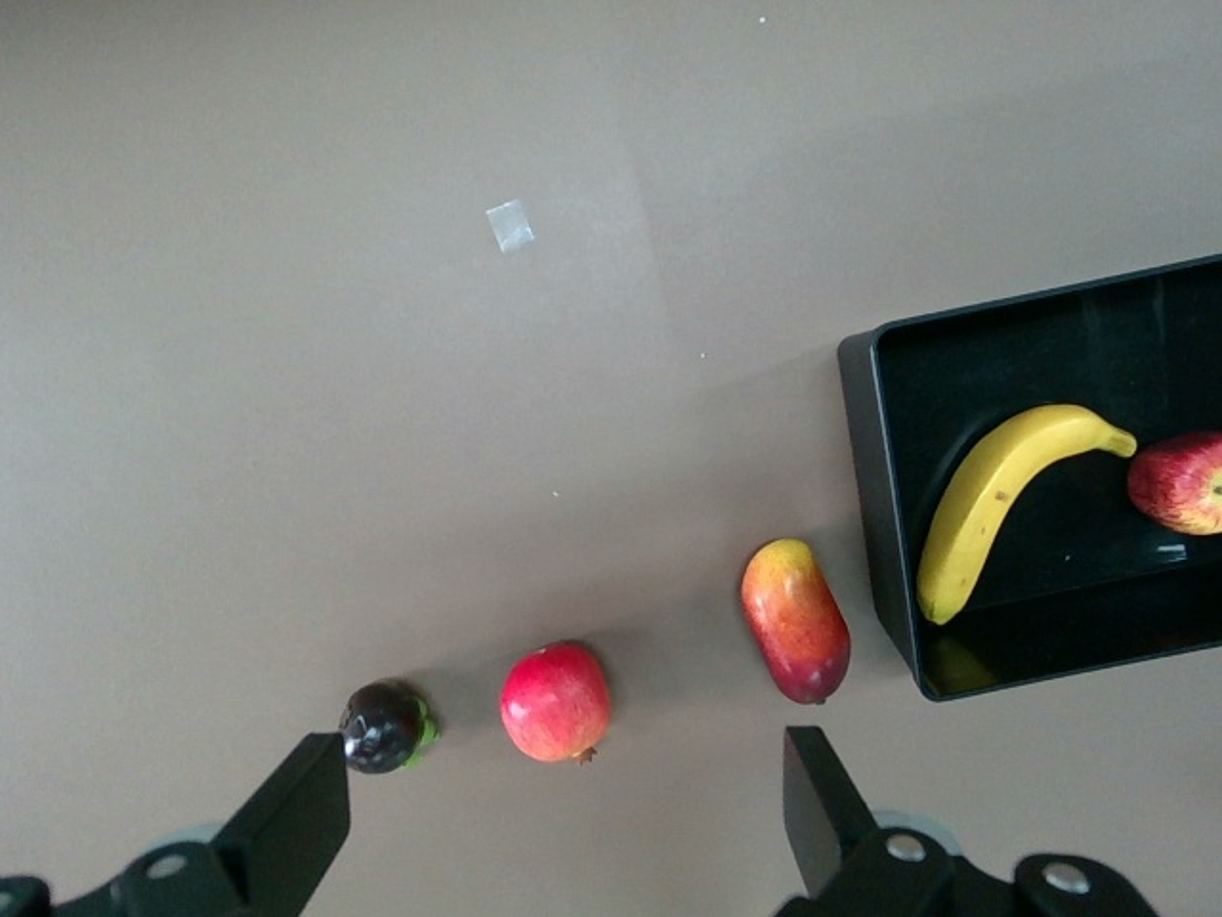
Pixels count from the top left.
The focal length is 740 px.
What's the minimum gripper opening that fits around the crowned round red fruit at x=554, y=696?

0.076m

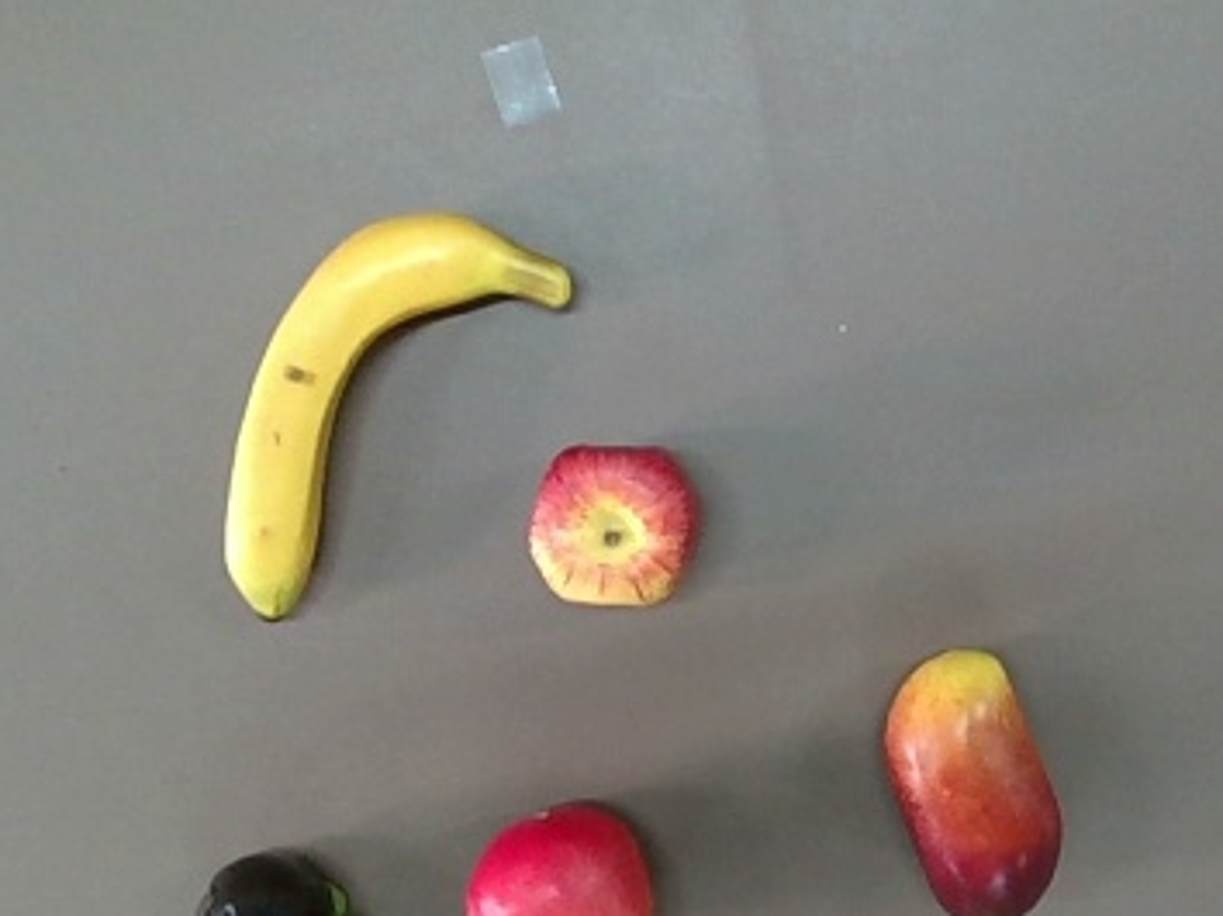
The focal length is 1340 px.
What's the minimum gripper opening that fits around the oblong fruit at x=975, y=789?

0.061m

